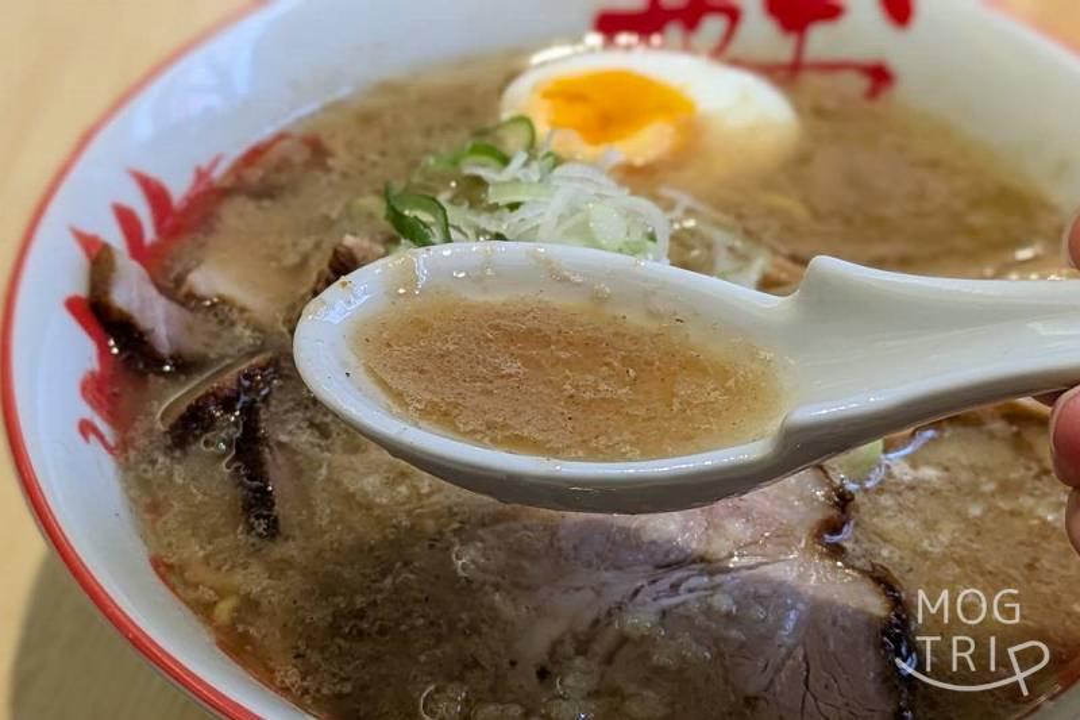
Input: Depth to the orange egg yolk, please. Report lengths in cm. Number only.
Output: 31.2
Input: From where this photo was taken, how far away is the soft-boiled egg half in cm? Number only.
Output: 31.3
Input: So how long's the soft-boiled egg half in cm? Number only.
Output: 5.6
